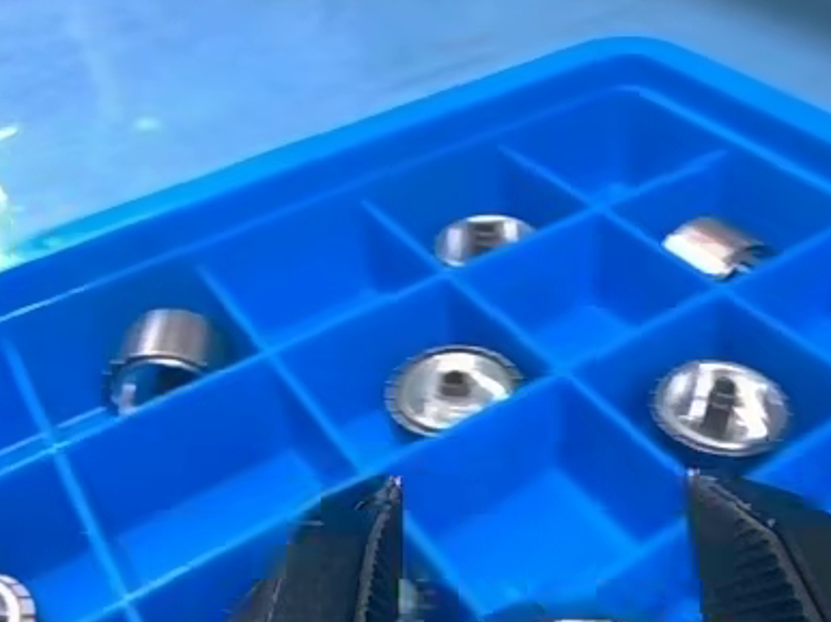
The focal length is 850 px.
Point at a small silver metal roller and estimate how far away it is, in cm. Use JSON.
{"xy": [451, 384], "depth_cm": 22.2}
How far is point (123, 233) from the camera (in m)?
0.23
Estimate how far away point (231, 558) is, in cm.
17.5
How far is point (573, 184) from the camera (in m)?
0.31
